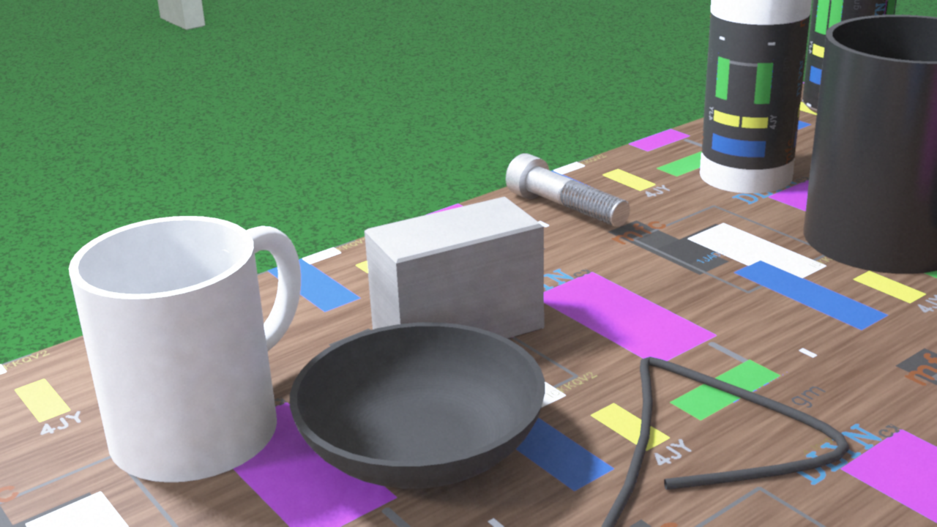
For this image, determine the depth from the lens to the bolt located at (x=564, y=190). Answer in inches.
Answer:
~25.2 inches
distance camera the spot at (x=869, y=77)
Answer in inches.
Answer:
~21.2 inches
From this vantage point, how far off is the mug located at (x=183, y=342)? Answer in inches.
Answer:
~16.4 inches
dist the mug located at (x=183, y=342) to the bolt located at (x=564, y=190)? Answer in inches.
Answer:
~11.2 inches
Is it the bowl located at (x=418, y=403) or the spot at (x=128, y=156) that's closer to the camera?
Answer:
the bowl located at (x=418, y=403)
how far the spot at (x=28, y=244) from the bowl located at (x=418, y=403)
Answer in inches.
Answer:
~71.3 inches
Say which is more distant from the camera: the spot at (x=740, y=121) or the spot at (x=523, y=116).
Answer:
the spot at (x=523, y=116)
